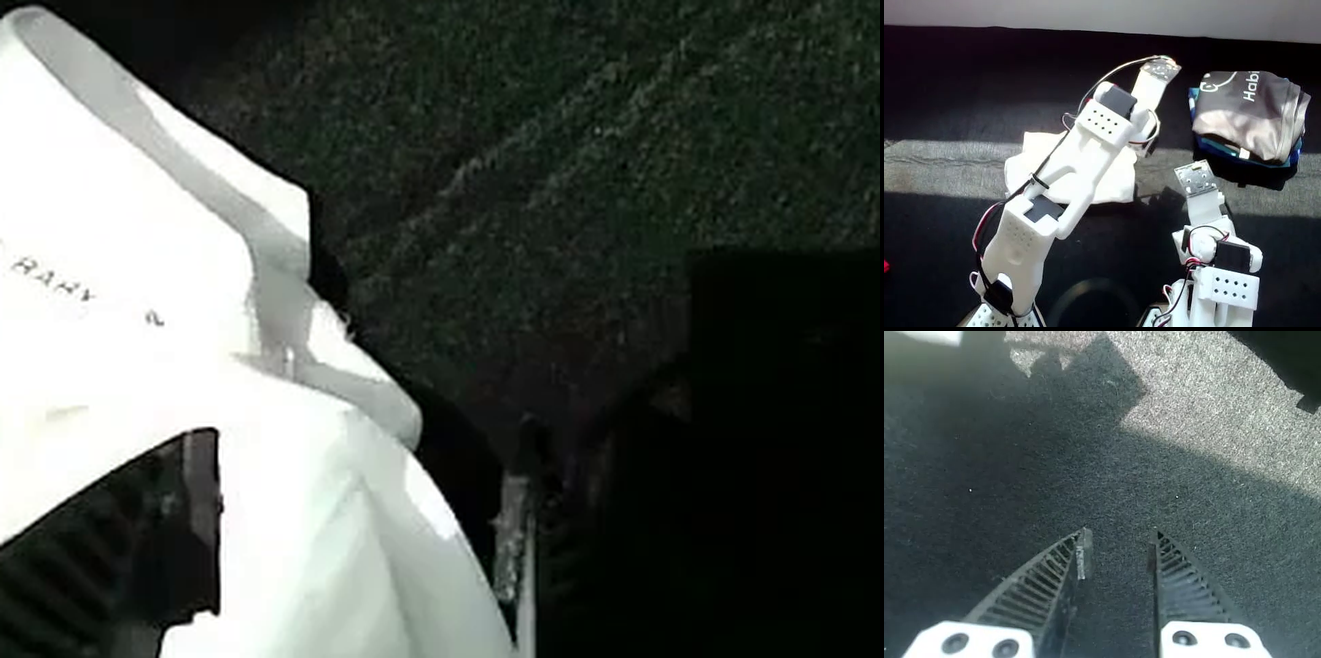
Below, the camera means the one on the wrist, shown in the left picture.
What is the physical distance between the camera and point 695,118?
0.18m

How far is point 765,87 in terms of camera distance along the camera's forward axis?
184mm

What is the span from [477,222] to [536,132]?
16mm

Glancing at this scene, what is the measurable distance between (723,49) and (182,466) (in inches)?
4.04

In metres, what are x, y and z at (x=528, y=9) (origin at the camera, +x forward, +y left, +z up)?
(0.176, -0.013, 0.046)

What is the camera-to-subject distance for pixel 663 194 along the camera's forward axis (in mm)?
186

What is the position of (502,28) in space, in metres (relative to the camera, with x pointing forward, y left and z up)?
(0.177, -0.009, 0.043)

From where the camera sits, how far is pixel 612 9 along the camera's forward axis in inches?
7.01

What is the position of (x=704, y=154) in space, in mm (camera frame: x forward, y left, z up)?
(185, -39, 26)

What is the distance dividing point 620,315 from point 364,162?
0.05 m

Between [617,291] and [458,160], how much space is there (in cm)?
3.2

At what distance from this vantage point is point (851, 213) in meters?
0.19

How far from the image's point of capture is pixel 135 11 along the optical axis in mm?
170

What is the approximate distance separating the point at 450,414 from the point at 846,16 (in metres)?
0.08

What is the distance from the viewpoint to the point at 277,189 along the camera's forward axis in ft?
0.58

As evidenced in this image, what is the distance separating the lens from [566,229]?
18.5 cm

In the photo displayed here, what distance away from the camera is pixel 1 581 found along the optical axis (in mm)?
106

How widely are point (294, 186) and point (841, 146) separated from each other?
0.08m
